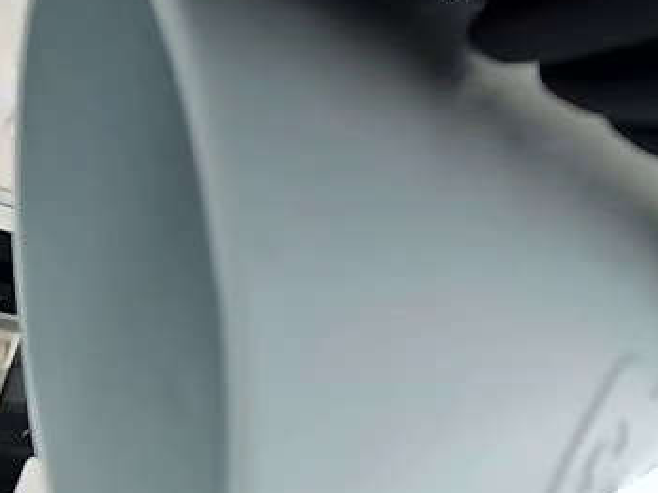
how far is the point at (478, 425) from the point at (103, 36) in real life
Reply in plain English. Around 77mm, point to point.
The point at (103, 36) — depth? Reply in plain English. Roughly 92mm from the viewpoint.
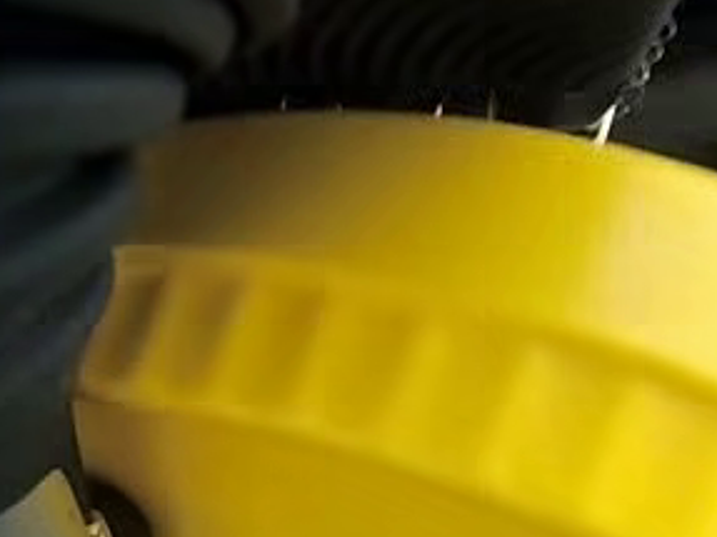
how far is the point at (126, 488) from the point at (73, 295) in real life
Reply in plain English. Around 68mm, point to point.
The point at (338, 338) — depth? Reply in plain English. Roughly 76mm from the viewpoint.
